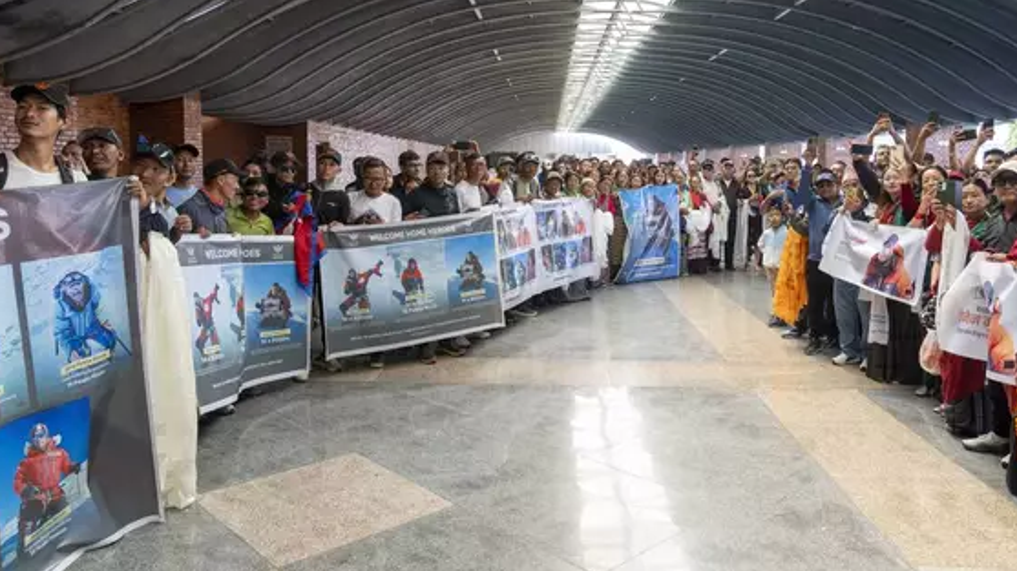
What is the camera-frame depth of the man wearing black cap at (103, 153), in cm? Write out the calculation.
Edges: (100, 126), (100, 179)
Actual size across the line of sight ≈ 29.4 cm
Size in the image = 179 - 126 = 53 px
Focal length ≈ 710 px
Distance = focal length × actual size / size in the image = 710 × 29.4 / 53 = 393.8 cm
